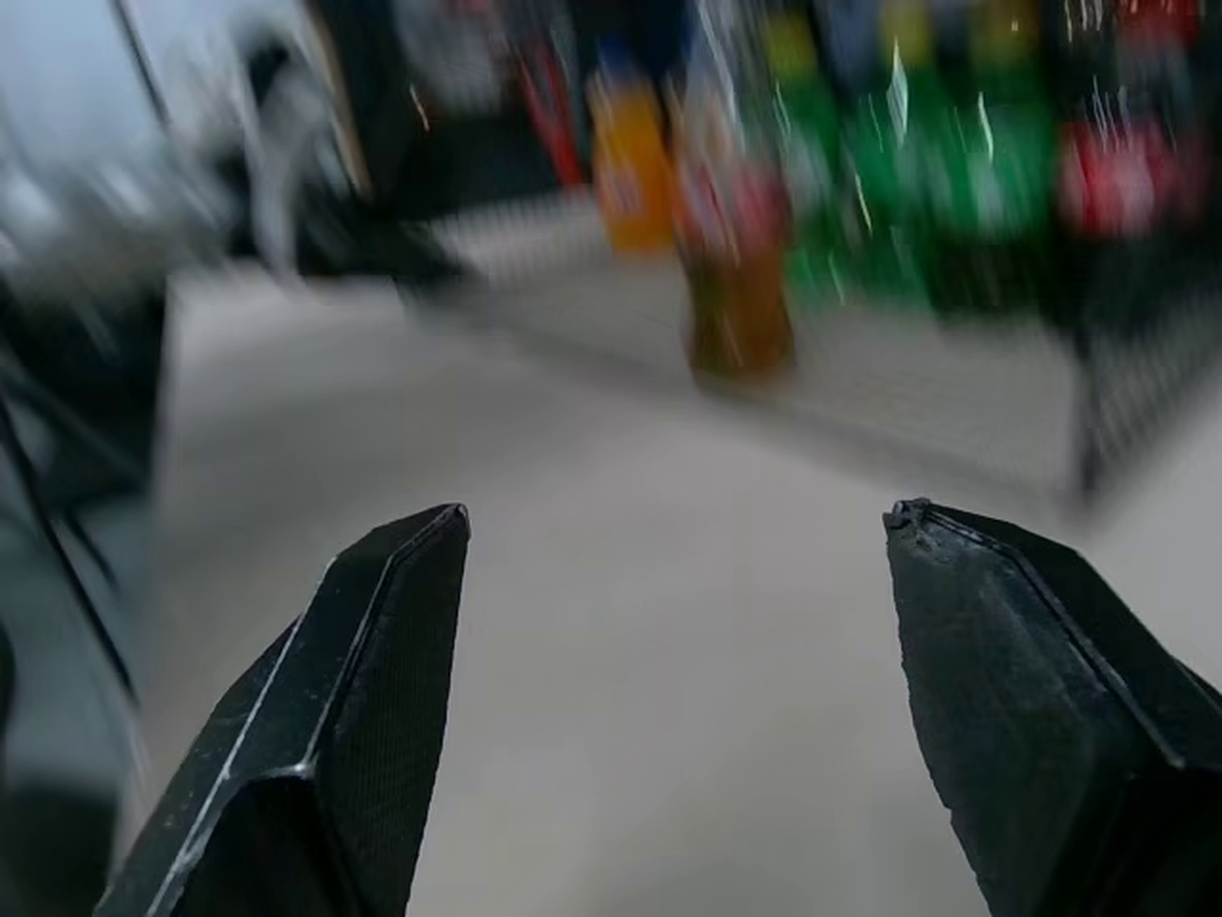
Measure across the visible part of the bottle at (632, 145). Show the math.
Physical span ≈ 5.5 cm
Endpoints: (596, 148), (663, 143)
Span in the image = sqrt((663 - 596)^2 + (148 - 143)^2) = 67 px
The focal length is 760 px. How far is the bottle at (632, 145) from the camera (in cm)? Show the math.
Depth = focal length * physical span / span in the image = 760 * 5.5 / 67 = 62.4 cm
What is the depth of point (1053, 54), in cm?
34.9
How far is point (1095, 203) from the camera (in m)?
0.352
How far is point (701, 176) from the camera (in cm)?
34.3
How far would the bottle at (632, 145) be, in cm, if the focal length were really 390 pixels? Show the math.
Depth = focal length * physical span / span in the image = 390 * 5.5 / 67 = 32.0 cm
